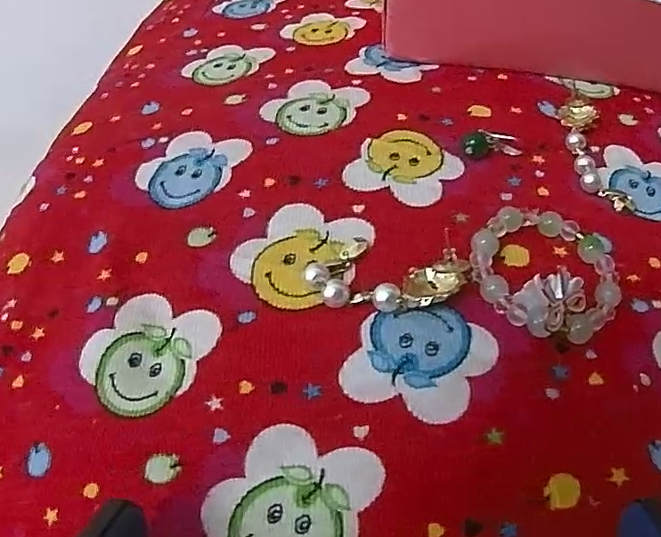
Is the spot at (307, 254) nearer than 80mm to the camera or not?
no
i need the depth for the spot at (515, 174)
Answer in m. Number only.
0.179
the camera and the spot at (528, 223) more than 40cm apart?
no
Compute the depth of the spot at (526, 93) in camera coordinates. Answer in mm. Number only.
211
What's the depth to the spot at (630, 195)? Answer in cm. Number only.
17.3
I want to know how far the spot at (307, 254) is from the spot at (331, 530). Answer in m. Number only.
0.080
